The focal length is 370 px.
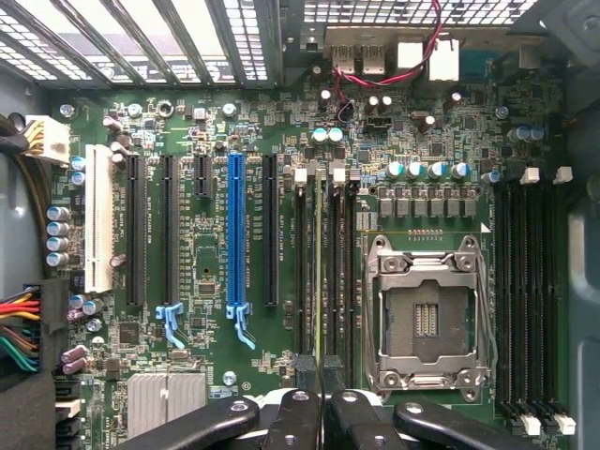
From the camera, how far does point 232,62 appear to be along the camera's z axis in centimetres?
19.5

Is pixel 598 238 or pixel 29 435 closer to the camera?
pixel 29 435

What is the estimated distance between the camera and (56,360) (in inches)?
8.39

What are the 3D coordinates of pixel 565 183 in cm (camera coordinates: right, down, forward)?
(16.6, -2.9, 22.8)

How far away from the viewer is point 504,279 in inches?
9.02

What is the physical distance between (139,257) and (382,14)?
0.192 m

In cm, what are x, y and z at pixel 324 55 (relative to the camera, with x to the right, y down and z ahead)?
(1.6, -10.6, 22.5)

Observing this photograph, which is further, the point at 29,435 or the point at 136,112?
the point at 136,112

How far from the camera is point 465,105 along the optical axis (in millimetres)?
234

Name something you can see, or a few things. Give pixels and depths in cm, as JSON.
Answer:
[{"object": "ram", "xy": [319, 272], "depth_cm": 22.7}]

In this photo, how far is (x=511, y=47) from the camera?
214 millimetres

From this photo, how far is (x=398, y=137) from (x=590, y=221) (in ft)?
0.414

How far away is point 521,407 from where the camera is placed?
0.732ft

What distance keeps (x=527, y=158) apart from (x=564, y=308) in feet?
0.323

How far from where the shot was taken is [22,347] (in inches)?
7.64

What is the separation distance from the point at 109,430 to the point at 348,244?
7.40 inches

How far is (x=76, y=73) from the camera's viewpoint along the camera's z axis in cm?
20.8
